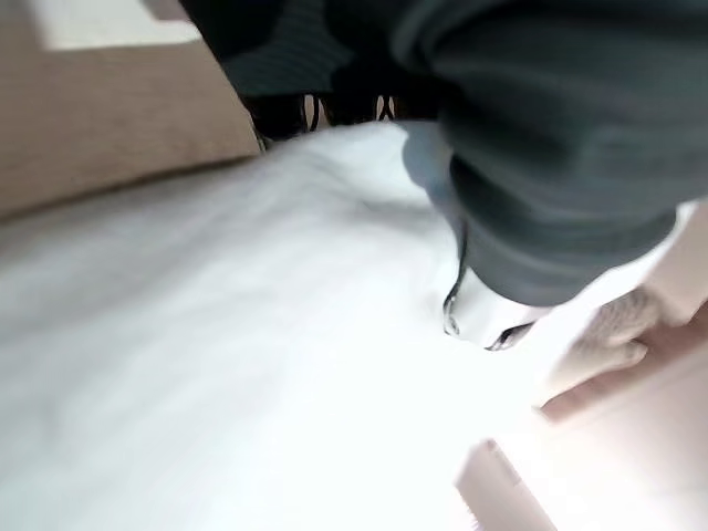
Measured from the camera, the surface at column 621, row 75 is 9.3 centimeters away.
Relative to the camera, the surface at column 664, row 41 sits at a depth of 8.5 centimeters.
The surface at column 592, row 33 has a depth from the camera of 9.1 centimeters.
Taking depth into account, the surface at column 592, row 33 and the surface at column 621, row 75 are 1.4 centimeters apart.
